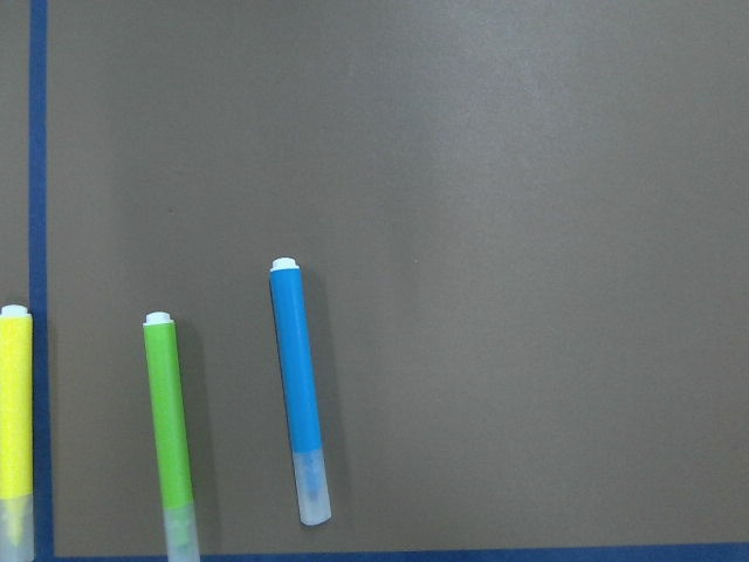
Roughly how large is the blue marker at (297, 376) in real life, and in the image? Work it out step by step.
Actual size: about 13.5 cm
Endpoints: (283, 257), (316, 523)
Apparent size = sqrt((316 - 283)^2 + (523 - 257)^2) = 268 px
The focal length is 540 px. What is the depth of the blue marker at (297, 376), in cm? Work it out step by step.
Depth = focal length * actual size / apparent size = 540 * 13.5 / 268 = 27.2 cm
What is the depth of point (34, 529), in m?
0.284
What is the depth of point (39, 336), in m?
0.294
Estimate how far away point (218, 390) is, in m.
0.287
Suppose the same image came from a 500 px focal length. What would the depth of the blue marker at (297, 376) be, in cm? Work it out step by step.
Depth = focal length * actual size / apparent size = 500 * 13.5 / 268 = 25.2 cm
